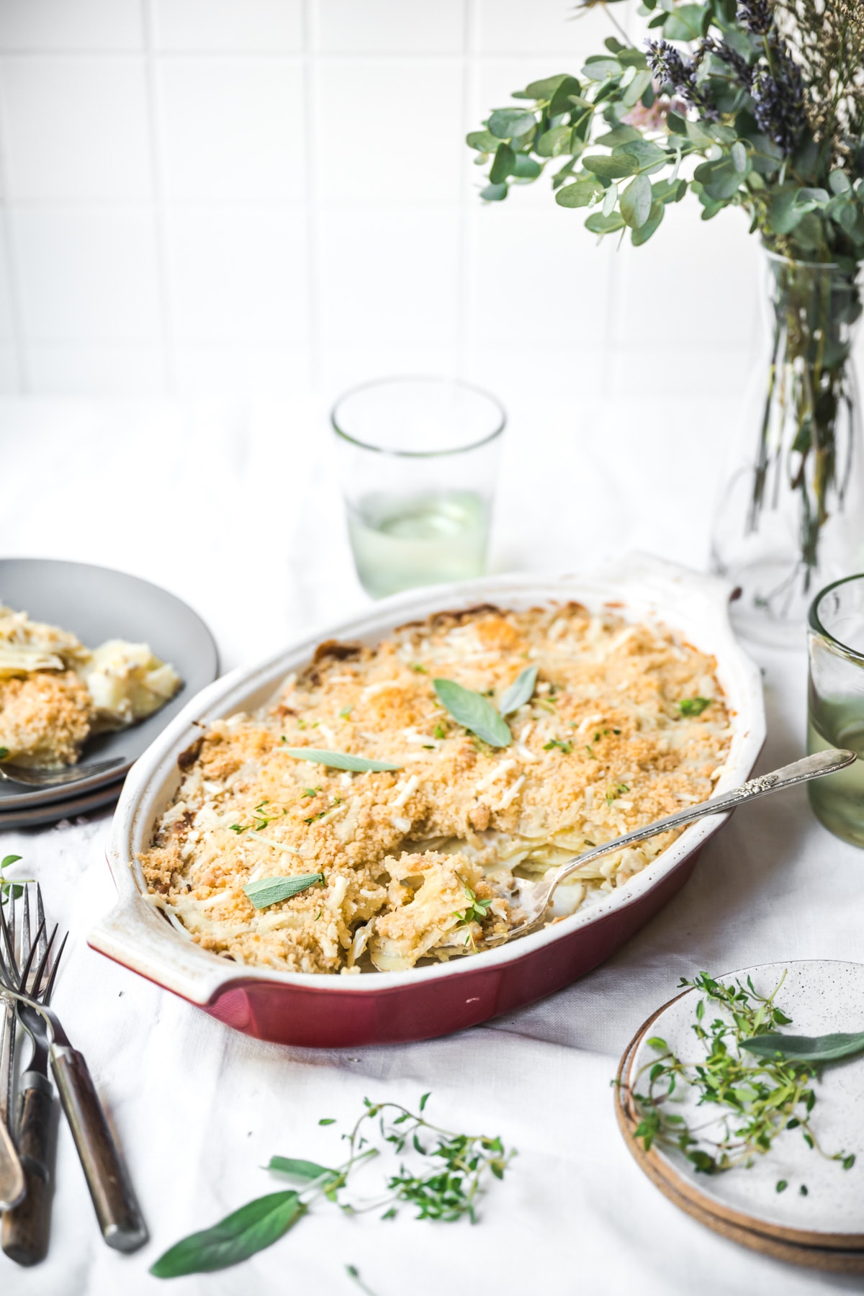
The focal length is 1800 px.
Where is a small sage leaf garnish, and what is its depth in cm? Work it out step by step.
Location: (232, 1237)
Edges: (153, 1276), (302, 1203)
Size in pixels = √((302 − 153)² + (1276 − 1203)²) = 166 px
True size ≈ 5.8 cm
Distance = focal length × true size / size in pixels = 1800 × 5.8 / 166 = 62.9 cm
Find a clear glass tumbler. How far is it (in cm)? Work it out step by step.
Location: (417, 479)
Edges: (412, 587), (420, 377)
Size in pixels = √((420 − 412)² + (587 − 377)²) = 210 px
True size ≈ 11.2 cm
Distance = focal length × true size / size in pixels = 1800 × 11.2 / 210 = 96.0 cm
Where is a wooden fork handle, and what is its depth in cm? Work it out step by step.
Location: (97, 1153)
Edges: (61, 1045), (131, 1250)
Size in pixels = √((131 − 61)² + (1250 − 1045)²) = 217 px
True size ≈ 7.8 cm
Distance = focal length × true size / size in pixels = 1800 × 7.8 / 217 = 64.7 cm
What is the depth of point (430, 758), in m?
0.78
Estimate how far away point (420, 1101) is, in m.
0.67
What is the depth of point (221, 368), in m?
1.21
